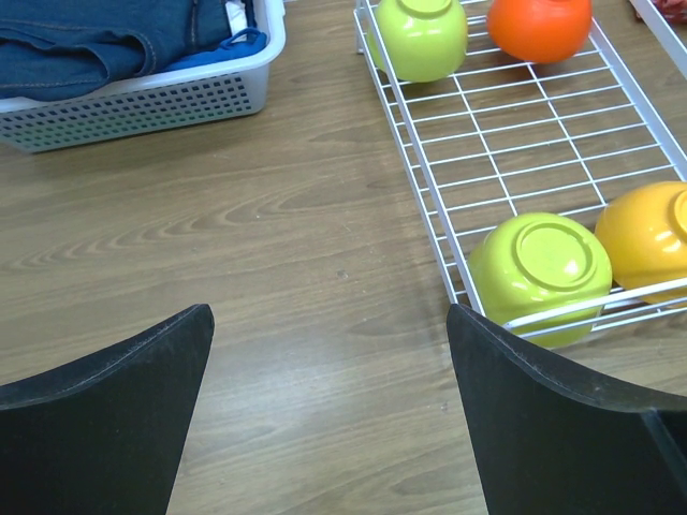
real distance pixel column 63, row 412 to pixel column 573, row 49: 21 in
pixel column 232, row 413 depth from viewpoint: 14 in
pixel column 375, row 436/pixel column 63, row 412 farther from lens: pixel column 375, row 436
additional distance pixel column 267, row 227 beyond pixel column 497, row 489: 13 in
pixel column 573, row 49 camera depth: 18 in
